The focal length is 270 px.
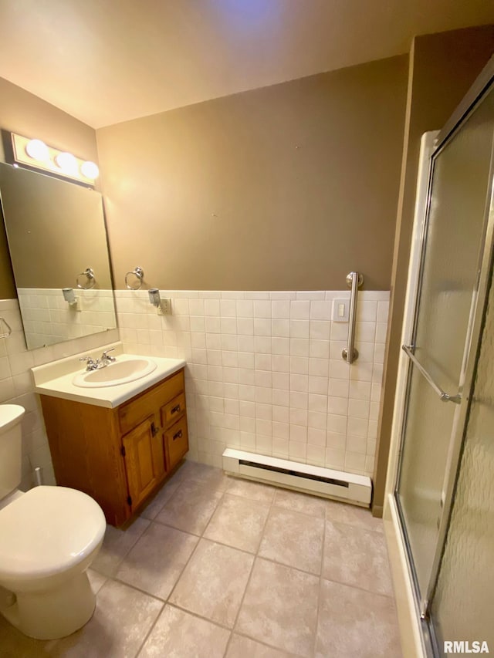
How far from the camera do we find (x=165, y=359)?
6.15 feet

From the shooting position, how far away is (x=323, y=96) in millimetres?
1323

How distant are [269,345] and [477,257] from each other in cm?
105

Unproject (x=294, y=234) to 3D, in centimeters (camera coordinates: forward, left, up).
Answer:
(148, -26, 52)

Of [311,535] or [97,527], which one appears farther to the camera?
[311,535]

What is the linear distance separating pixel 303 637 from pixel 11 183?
2.35 metres

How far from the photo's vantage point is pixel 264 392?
1.71m

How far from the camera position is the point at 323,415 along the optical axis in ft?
5.32

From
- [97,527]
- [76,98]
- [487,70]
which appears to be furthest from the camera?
[76,98]

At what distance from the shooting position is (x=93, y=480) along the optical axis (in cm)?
145

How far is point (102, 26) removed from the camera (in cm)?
104

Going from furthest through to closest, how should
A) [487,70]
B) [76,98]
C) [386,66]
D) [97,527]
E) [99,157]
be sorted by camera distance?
1. [99,157]
2. [76,98]
3. [386,66]
4. [97,527]
5. [487,70]

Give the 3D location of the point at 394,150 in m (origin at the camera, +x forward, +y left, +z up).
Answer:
(1.27, -0.69, 0.84)

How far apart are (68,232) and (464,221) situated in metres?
1.94

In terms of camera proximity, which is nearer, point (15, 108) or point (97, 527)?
point (97, 527)

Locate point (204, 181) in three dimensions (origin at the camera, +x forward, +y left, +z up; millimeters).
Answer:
(1562, 242, 849)

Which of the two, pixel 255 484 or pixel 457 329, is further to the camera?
pixel 255 484

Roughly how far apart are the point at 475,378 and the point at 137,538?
66.6 inches

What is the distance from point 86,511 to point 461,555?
1279 mm

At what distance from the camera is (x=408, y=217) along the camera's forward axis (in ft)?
4.09

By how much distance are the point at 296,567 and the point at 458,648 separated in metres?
0.74

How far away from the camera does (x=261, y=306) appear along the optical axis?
160 centimetres

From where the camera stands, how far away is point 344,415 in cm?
158
